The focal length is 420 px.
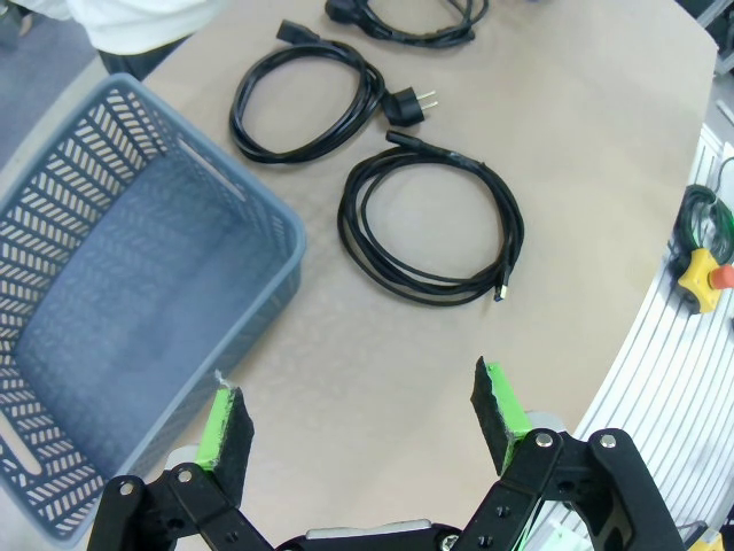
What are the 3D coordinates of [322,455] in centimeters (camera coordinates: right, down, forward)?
(-4.1, 15.2, 34.4)

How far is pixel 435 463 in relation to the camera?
350 millimetres

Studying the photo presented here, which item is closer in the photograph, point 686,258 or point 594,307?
point 594,307

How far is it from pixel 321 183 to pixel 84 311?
269 millimetres

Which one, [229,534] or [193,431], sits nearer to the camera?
[229,534]

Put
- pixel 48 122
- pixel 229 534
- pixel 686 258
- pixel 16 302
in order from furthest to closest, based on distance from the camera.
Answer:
1. pixel 686 258
2. pixel 48 122
3. pixel 16 302
4. pixel 229 534

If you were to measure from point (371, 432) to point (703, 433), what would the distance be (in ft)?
2.024

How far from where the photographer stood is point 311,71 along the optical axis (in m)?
0.404

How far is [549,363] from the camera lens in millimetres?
374

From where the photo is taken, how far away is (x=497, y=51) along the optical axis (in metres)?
0.430

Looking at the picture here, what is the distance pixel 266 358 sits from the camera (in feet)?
1.162

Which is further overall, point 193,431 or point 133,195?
point 133,195

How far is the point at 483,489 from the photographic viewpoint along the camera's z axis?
34.9 cm

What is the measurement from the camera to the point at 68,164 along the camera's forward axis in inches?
10.74

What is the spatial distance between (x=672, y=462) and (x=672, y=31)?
730mm

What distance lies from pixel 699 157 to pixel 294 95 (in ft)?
2.402

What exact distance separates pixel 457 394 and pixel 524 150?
0.260m

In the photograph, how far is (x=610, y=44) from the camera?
1.492 ft

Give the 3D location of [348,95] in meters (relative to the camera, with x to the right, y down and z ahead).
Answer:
(-0.022, -0.193, 0.402)

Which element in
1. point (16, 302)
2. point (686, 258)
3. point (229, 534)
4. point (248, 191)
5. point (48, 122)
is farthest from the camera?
point (686, 258)

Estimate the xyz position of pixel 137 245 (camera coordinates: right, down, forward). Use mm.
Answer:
(-224, -36, 357)

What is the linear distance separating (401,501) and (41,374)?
382 mm

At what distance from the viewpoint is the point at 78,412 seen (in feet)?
1.065
